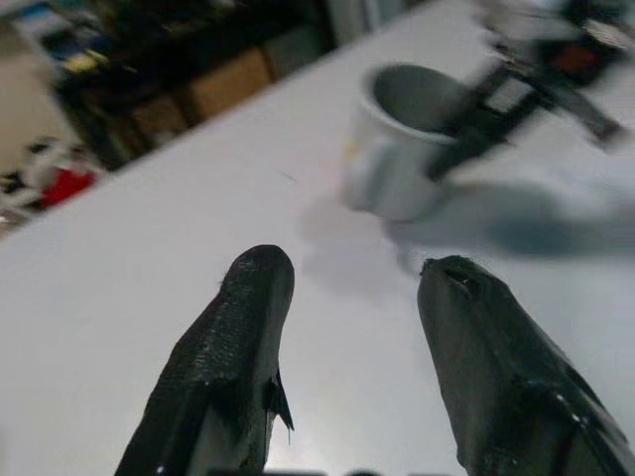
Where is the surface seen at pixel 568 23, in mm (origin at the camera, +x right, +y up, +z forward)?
(115, 101, 189)

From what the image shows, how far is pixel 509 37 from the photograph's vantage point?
20.3 cm

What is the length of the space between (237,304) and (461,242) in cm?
25.2

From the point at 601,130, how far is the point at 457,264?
16.6cm

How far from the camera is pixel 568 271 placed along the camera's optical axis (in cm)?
25.3

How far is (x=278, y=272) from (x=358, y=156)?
184 millimetres

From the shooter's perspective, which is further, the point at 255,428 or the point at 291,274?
the point at 291,274

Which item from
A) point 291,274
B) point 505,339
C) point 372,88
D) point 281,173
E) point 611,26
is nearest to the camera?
point 505,339

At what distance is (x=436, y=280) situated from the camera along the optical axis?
0.092 m

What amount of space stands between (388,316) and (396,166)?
0.097 meters

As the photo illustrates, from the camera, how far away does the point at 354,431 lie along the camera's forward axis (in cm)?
21.4

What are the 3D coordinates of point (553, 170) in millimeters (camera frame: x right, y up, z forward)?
(184, 55, 323)

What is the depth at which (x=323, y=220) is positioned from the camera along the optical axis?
0.360m

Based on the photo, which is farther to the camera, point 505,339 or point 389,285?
point 389,285

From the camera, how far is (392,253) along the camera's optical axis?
307 mm

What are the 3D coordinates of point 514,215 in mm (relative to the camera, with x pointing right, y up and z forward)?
(142, 17, 300)

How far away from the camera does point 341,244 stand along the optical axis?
1.082ft

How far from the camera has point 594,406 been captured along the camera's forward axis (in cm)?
6.1

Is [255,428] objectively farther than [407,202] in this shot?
No

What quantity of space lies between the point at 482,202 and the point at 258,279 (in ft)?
0.916

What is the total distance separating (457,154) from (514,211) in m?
0.101

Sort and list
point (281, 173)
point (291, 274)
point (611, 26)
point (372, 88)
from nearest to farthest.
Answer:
point (291, 274) < point (611, 26) < point (372, 88) < point (281, 173)

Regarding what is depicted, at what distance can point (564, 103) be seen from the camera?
19.7 cm
